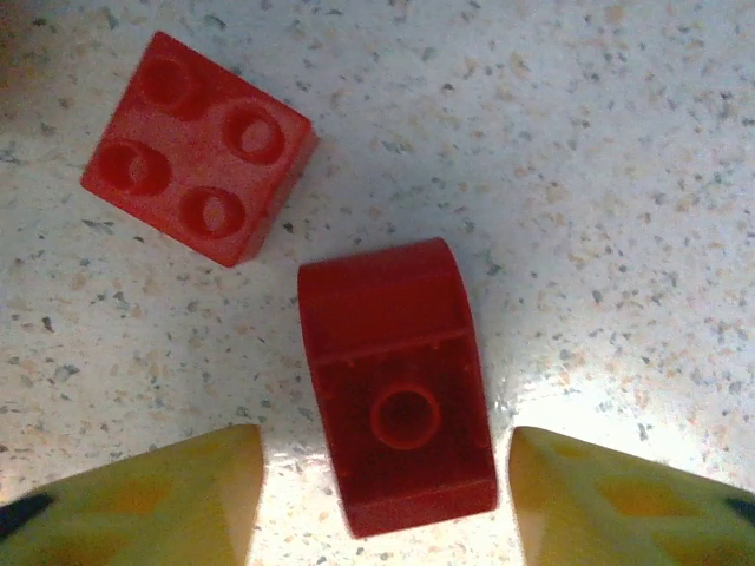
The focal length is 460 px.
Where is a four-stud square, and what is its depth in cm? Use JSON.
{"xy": [198, 147], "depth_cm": 8.3}
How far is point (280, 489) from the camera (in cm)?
11.2
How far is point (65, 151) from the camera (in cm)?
9.9
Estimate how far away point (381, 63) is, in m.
0.100
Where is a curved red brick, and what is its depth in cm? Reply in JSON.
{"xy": [395, 389], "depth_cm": 8.9}
